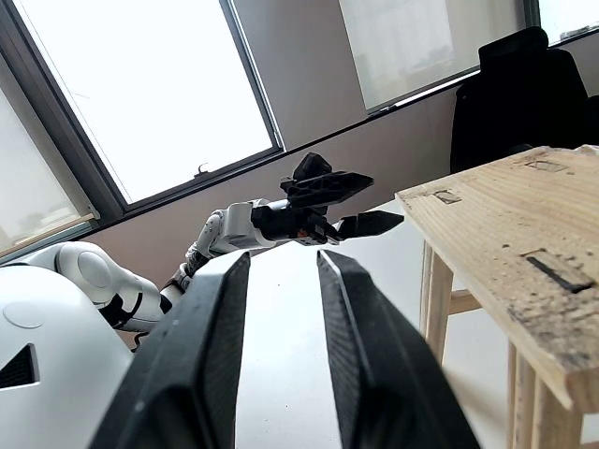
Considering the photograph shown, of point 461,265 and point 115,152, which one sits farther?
point 115,152

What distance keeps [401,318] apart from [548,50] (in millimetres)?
1628

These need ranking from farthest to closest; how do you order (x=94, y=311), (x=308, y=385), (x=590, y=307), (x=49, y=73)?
(x=49, y=73) > (x=308, y=385) > (x=94, y=311) > (x=590, y=307)

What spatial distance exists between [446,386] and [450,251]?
0.417 ft

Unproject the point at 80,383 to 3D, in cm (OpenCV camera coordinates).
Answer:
(-12.3, 8.2, 16.2)

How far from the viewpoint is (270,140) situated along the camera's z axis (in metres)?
1.40

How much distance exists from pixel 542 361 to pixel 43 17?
1.70 metres

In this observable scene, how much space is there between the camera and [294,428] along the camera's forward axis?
1.176ft

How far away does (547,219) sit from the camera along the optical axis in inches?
6.25

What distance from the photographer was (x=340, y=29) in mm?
1198

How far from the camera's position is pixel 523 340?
0.10 m

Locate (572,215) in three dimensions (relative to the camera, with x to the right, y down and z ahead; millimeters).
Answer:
(152, -14, 154)

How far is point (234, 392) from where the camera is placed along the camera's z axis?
7.5cm

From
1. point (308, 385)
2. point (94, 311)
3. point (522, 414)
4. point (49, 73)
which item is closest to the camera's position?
point (522, 414)

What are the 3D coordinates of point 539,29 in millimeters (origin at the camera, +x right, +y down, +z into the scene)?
(980, -843, 1106)

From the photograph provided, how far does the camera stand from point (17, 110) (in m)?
1.13

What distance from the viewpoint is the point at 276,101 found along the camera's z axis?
125.9 cm

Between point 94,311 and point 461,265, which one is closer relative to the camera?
point 461,265

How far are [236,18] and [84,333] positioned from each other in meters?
1.38

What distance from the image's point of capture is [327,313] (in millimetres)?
88

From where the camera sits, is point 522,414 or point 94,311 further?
point 94,311

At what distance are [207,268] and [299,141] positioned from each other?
1.33 metres

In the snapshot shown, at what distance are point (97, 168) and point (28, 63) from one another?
17.88 inches
